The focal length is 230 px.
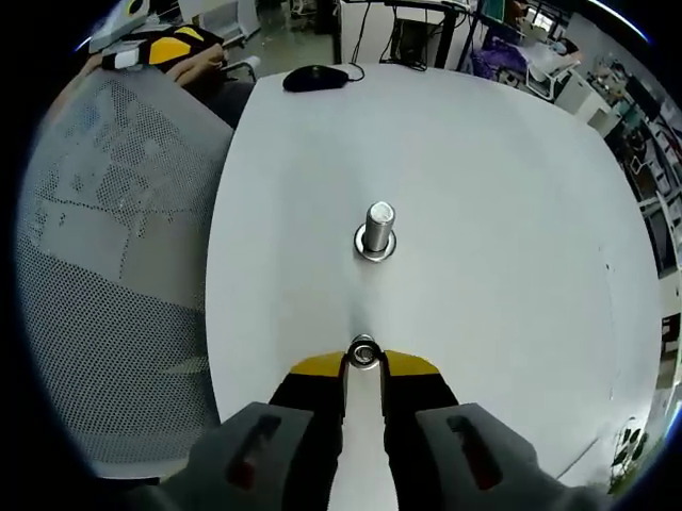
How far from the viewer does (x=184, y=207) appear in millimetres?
215

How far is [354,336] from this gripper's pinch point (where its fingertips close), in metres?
0.06

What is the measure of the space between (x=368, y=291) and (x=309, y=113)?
0.872ft

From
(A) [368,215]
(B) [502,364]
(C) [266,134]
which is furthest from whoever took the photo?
(C) [266,134]

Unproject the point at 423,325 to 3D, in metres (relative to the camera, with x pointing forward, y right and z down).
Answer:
(0.188, 0.060, 0.064)

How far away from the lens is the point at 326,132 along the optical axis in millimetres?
263

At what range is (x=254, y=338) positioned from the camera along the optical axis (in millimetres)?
182

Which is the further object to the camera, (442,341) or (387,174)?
(387,174)

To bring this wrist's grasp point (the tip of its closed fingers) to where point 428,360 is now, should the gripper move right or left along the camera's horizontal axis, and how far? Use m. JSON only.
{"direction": "right", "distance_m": 0.054}

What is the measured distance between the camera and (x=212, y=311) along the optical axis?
7.41 inches

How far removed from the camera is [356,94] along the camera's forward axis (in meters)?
0.30

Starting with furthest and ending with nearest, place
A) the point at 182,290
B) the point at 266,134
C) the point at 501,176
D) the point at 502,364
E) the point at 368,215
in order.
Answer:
the point at 266,134, the point at 501,176, the point at 182,290, the point at 502,364, the point at 368,215

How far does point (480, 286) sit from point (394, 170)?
0.513 feet

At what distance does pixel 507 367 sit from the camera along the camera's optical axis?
170mm

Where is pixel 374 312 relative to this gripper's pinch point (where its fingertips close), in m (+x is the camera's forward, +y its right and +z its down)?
(0.064, 0.005, -0.004)

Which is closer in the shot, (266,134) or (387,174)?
(387,174)

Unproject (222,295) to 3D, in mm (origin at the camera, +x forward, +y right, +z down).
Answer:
(194, -134, 42)

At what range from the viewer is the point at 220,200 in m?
0.23

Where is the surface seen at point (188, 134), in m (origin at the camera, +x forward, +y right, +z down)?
(0.203, -0.222, -0.158)

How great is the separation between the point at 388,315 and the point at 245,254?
0.15 meters

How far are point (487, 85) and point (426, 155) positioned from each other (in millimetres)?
357

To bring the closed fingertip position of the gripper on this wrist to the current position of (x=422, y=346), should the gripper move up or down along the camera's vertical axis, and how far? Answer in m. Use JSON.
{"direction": "down", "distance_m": 0.027}

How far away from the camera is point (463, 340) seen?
0.598 ft

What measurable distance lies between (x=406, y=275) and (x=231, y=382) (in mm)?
200

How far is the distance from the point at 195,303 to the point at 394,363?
232mm

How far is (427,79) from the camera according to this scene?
0.33 meters
